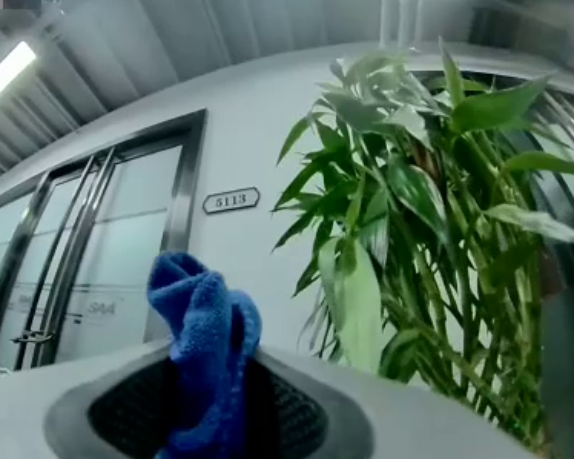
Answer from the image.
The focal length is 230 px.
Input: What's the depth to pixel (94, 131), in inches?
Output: 64.9 inches
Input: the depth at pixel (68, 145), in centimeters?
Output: 164.6 centimeters
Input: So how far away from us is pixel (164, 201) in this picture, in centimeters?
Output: 111.1 centimeters
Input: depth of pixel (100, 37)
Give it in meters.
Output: 1.204 meters
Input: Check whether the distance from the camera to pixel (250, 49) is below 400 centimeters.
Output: yes
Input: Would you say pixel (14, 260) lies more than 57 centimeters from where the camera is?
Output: yes
